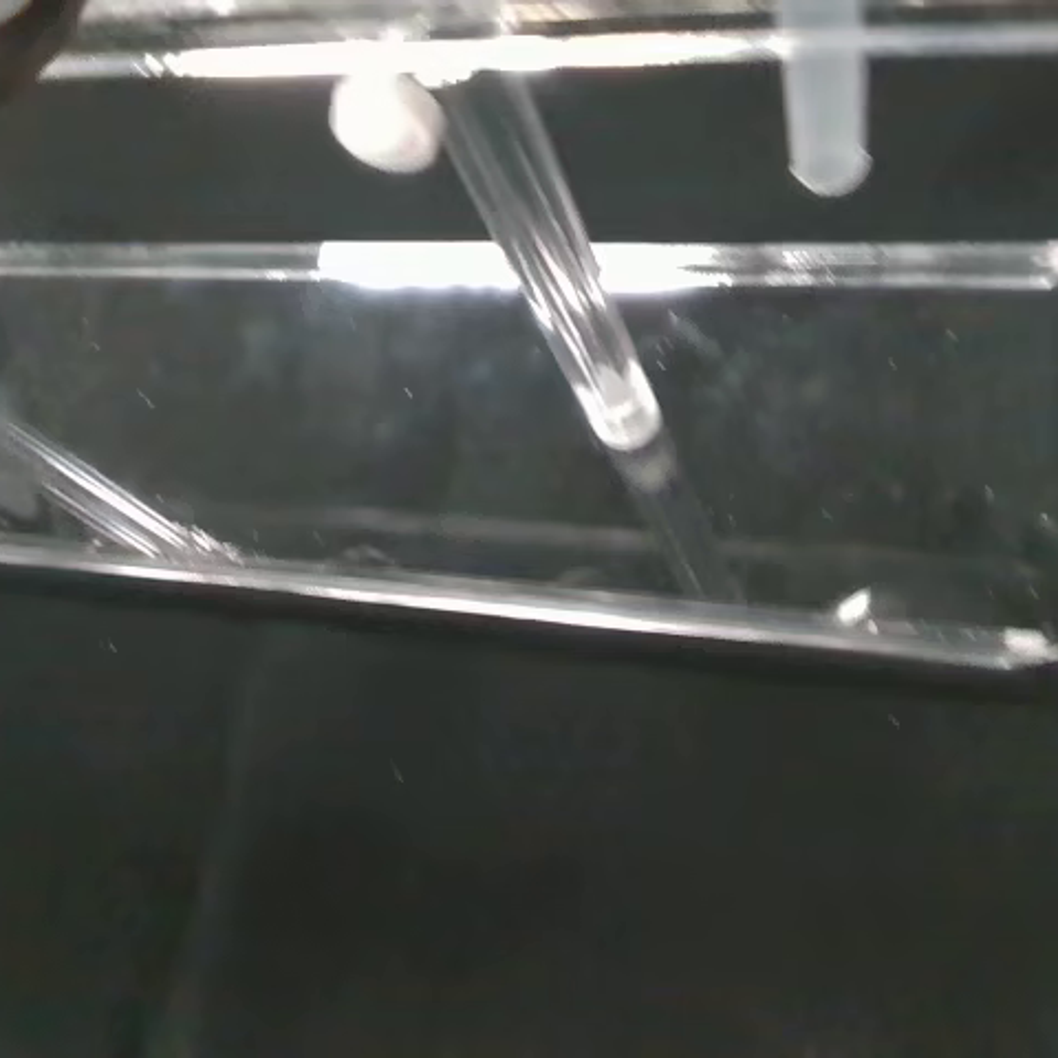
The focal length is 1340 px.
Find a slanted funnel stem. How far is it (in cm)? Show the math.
Location: (556, 298)
Edges: (518, 278), (589, 248)
Span in the image = √((589 − 518)² + (278 − 248)²) = 77 px
True span ≈ 1.4 cm
Distance from the camera = focal length × true span ÷ span in the image = 1340 × 1.4 ÷ 77 = 24.4 cm
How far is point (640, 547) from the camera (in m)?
0.296
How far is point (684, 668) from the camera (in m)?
0.284
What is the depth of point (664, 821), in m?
0.273
